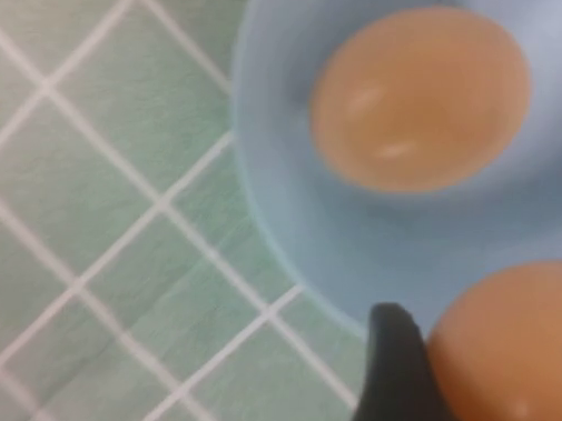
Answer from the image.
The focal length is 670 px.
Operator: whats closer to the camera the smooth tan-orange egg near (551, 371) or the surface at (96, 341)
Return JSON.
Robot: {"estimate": "smooth tan-orange egg near (551, 371)"}
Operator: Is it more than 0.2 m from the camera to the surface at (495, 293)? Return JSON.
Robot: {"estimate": false}
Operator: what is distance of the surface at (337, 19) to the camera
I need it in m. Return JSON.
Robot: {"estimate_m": 0.186}
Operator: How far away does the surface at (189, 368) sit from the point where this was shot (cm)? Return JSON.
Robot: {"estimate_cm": 22.2}
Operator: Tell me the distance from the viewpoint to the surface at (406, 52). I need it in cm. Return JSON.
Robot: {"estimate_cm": 16.0}
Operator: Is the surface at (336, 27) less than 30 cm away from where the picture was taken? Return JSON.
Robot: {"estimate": true}
